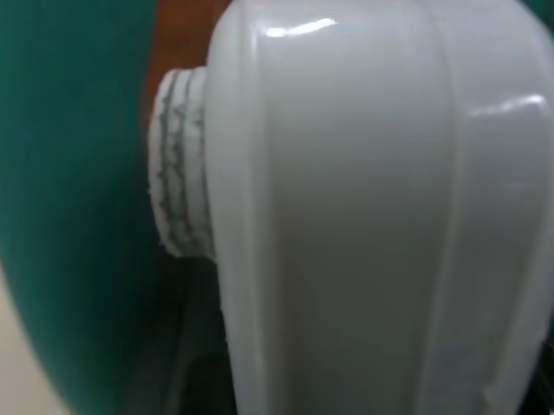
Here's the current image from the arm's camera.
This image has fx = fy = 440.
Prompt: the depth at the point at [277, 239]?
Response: 5.4 centimeters

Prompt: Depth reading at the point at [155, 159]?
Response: 5.7 centimeters

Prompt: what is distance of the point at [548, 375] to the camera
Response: 6.3 centimeters

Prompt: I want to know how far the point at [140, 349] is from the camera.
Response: 6.1 centimeters

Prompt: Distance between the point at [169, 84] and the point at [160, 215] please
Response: 1.8 centimeters

